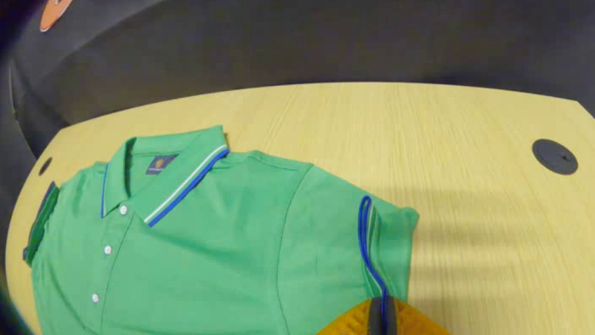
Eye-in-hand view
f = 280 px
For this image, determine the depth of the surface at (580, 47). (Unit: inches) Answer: roughly 6.8 inches
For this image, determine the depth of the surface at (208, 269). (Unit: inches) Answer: roughly 6.5 inches
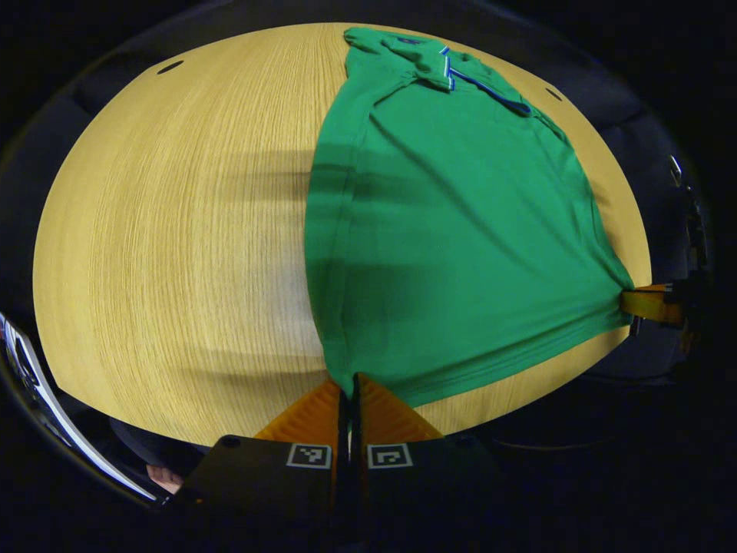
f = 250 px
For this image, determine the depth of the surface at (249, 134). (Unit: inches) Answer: roughly 6.8 inches
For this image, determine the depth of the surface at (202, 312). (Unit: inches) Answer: roughly 6.2 inches
